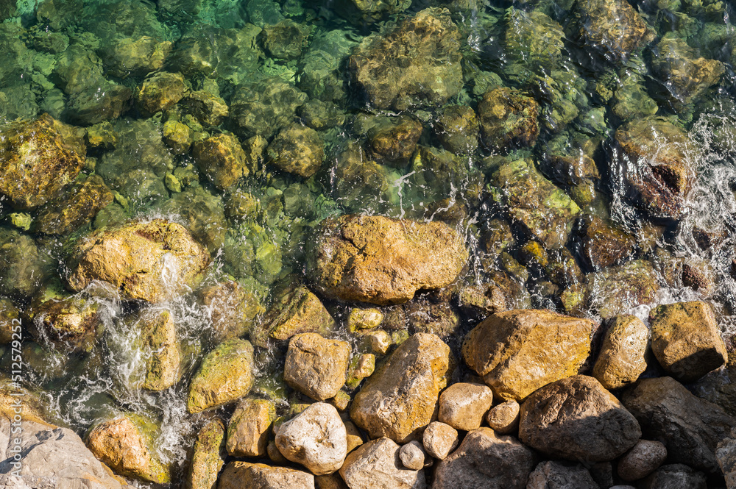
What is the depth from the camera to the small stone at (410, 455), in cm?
467.6
